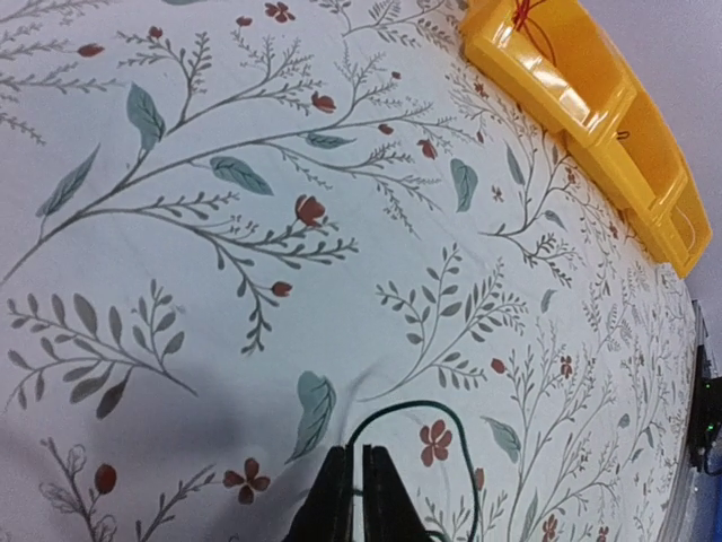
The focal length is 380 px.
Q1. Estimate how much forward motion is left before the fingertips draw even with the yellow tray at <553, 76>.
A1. 0.189 metres

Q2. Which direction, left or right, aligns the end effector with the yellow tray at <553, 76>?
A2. Right

